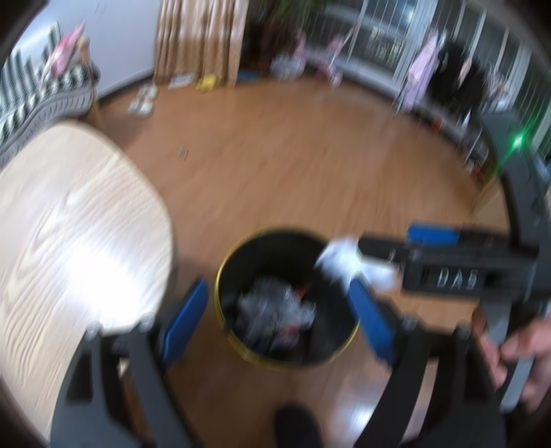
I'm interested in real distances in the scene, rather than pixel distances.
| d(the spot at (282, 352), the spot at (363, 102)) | 2.270 m |
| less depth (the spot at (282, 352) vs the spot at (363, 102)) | The spot at (282, 352) |
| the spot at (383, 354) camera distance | 0.061 m |
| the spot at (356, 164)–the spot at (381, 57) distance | 2.418 m |
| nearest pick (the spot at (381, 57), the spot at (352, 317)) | The spot at (352, 317) |
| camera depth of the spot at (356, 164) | 1.022 m |
